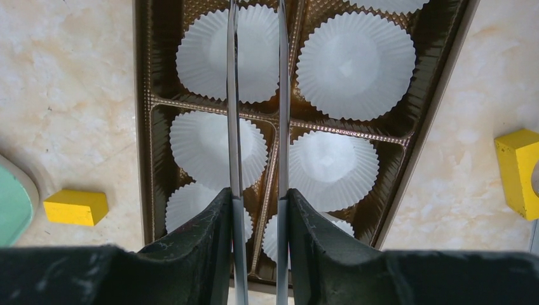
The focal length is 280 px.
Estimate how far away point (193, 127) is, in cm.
24.3
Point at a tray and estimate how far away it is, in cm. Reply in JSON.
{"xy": [436, 25], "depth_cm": 18.1}
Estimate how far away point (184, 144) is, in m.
0.244
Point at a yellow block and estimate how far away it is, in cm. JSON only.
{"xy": [74, 206], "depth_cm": 27.2}
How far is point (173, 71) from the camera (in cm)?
21.5
